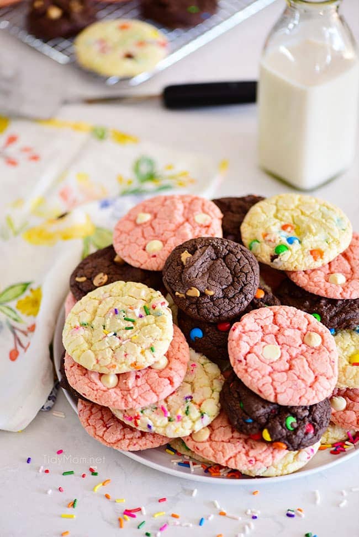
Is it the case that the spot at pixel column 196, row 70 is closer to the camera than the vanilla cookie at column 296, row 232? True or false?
False
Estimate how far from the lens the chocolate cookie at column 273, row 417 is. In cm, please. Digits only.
56.9
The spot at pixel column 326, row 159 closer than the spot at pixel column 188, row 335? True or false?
False
